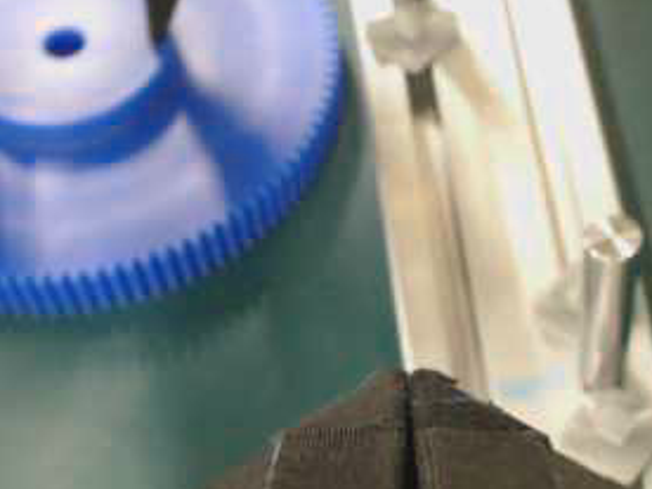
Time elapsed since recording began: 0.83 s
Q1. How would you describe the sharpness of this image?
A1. The image is rather blurry and lacks fine detail.

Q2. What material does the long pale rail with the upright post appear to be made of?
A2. The rail appears to be made of metal.

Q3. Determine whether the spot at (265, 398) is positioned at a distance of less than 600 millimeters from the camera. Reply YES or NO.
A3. YES.

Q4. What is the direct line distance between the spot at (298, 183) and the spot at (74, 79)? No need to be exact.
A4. ~63 millimeters.

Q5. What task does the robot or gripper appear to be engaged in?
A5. Possibly a gear assembly task.

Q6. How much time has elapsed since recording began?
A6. The elapsed time since recording began is 0.83 s.

